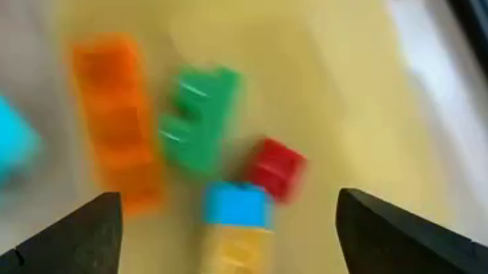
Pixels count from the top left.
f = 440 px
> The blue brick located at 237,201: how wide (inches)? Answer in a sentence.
A grasp on the blue brick located at 237,201 requires a jaw opening of about 0.9 inches.
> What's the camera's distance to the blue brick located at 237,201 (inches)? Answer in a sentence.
The distance between the lens and the blue brick located at 237,201 is 9.6 inches.
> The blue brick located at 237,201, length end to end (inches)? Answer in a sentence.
The longest visible dimension of the blue brick located at 237,201 is 1.4 inches.
